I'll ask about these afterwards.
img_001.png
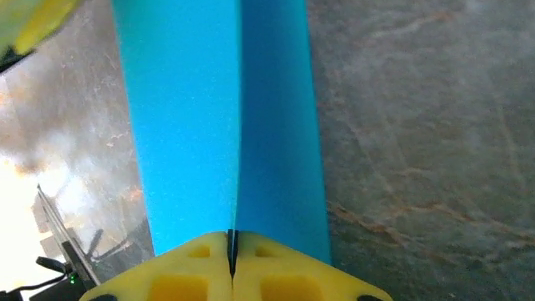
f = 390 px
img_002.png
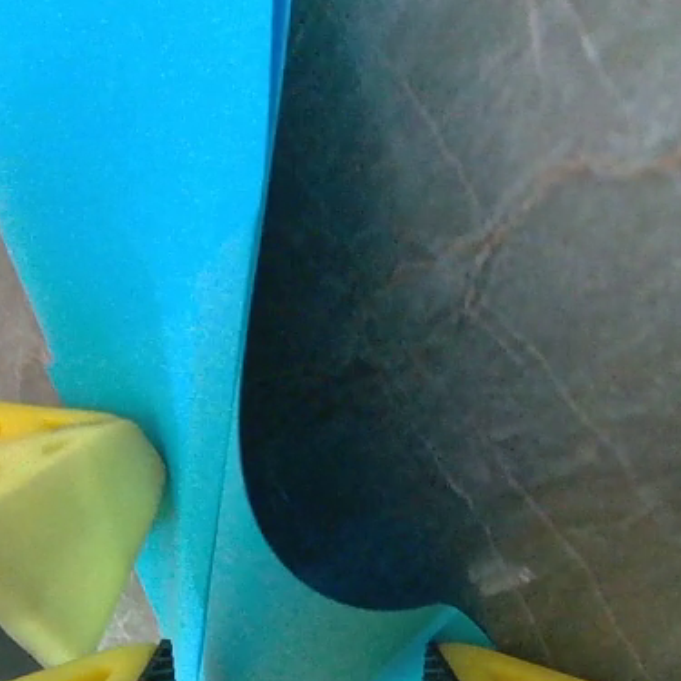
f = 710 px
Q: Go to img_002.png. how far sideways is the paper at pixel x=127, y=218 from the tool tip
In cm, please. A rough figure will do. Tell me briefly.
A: About 3 centimetres to the left.
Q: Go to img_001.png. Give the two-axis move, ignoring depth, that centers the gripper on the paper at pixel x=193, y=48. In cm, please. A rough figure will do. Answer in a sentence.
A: Slide 1 centimetre to the left and 4 centimetres up.
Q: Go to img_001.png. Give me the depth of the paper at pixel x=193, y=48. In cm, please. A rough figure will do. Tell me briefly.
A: 11 centimetres from the camera.
